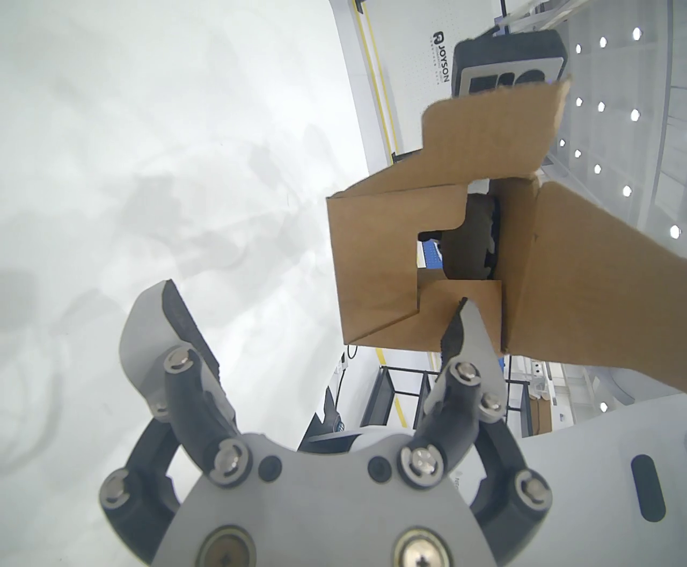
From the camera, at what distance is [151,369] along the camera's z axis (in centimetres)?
7.5

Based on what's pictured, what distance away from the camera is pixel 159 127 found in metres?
0.204

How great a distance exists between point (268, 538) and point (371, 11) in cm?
334.7

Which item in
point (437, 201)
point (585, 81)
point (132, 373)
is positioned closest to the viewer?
point (132, 373)

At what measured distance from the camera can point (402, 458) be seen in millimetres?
55

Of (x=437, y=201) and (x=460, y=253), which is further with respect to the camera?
(x=460, y=253)

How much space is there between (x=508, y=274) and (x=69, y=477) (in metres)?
0.281

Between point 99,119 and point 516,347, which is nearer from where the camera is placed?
point 516,347

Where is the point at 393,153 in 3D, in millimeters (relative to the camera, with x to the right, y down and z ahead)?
(721, -1485, 2796)

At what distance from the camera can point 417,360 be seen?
10.462ft

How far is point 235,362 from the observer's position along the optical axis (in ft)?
0.896

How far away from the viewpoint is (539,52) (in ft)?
0.466

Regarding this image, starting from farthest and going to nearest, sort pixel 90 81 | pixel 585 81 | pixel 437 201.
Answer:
pixel 585 81 → pixel 90 81 → pixel 437 201

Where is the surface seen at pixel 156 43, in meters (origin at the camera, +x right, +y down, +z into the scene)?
(-0.145, -0.207, 0.197)

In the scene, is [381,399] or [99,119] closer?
[99,119]

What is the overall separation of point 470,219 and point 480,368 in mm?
78

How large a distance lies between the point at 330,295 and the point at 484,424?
386 mm

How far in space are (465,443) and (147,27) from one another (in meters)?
0.339

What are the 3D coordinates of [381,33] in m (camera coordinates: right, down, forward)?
(0.493, -2.348, 2.224)

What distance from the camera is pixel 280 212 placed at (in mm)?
340

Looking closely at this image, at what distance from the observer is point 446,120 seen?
0.246 feet

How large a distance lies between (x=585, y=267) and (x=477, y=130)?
58mm

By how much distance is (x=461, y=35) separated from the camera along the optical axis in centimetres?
198.0
